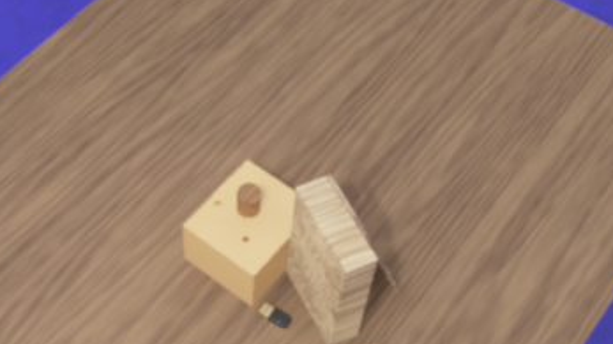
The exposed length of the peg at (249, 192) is 1.2 in.
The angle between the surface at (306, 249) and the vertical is 0°.
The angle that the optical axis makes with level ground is 55°.
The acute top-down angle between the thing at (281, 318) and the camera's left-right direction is 31°.
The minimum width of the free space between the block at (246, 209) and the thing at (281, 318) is 0.4 in.
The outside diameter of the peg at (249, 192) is 1.0 in.
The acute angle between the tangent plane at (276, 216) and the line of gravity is 90°.
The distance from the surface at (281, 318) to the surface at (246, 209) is 4.9 in.
